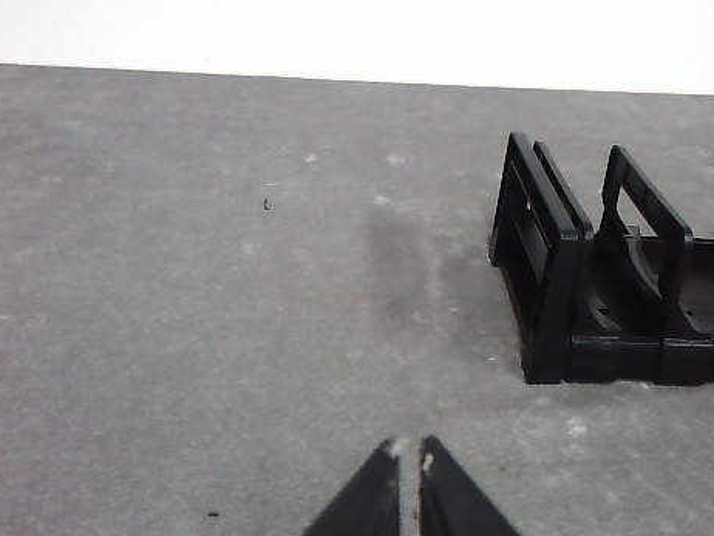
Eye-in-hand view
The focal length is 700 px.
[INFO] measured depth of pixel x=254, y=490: 10 inches
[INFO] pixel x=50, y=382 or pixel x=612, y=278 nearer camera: pixel x=50, y=382
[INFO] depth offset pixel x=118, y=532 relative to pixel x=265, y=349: -4 inches
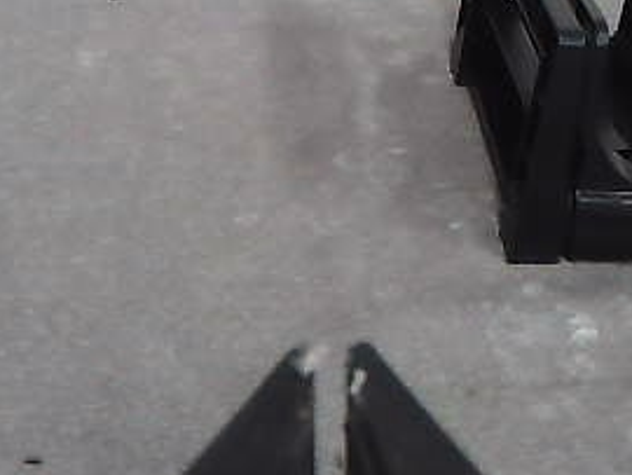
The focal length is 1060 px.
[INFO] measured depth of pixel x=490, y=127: 15 inches
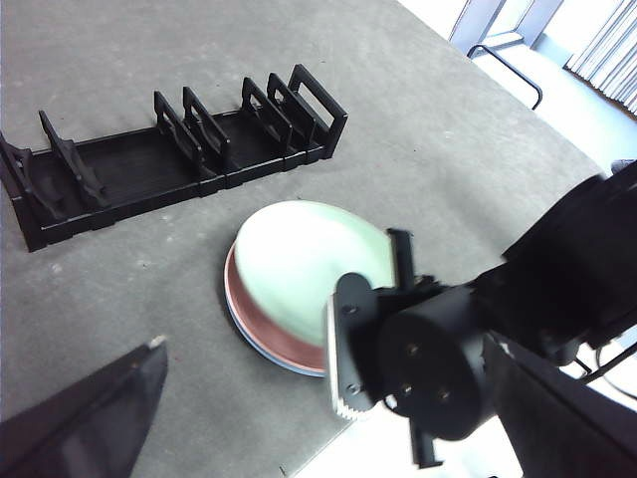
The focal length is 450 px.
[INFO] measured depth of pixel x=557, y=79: 122 inches
